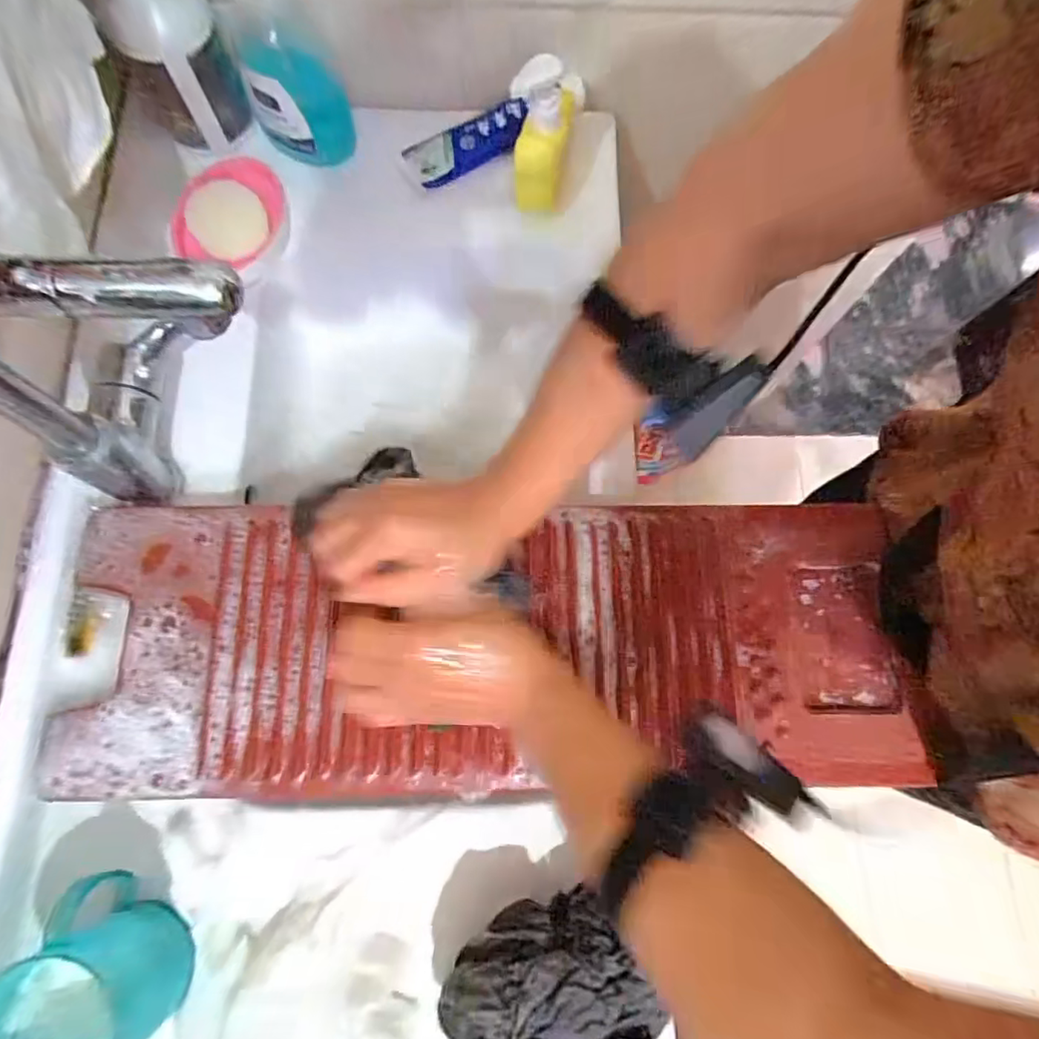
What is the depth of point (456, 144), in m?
0.537
